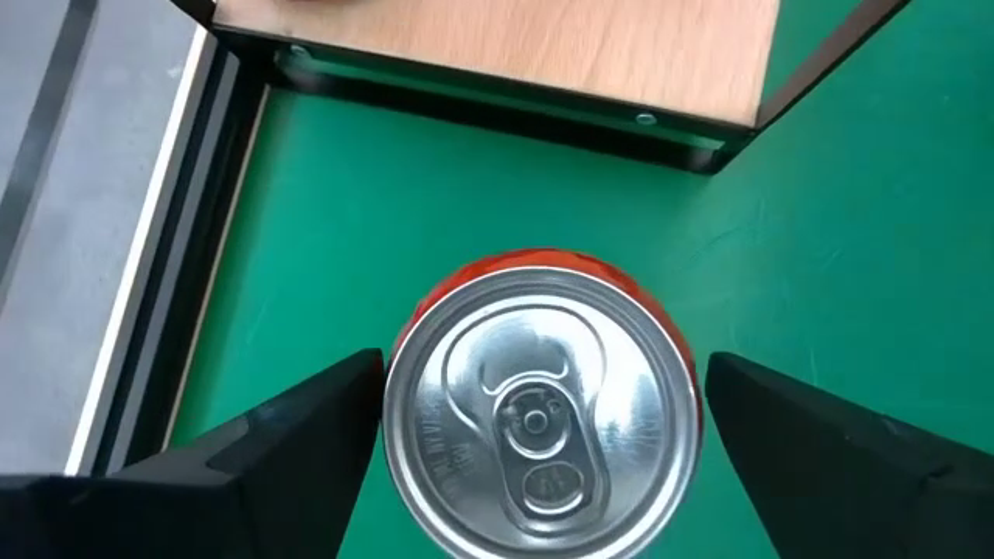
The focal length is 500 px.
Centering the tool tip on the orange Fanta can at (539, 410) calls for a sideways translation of 4 mm left.
